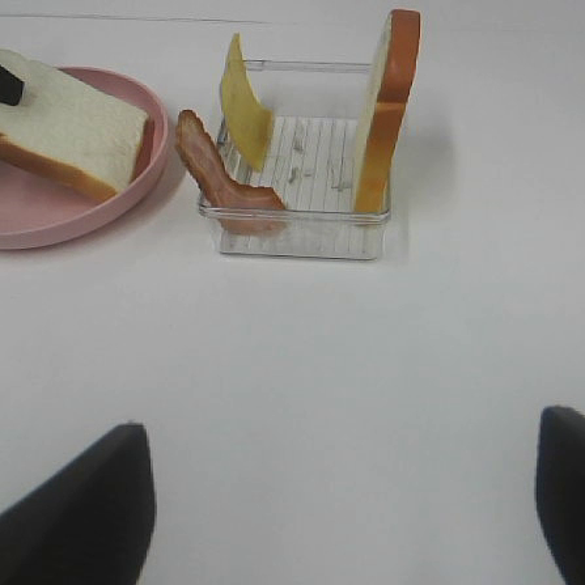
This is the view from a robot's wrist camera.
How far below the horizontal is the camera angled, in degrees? 50
